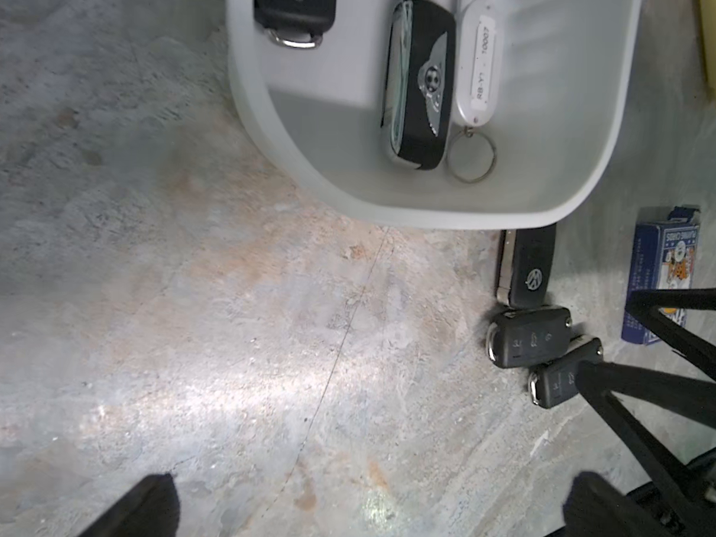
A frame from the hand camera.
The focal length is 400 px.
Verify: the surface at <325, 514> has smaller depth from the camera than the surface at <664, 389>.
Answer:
Nope
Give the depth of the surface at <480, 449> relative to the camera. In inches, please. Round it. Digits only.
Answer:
10
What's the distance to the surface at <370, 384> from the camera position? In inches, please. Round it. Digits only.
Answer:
8
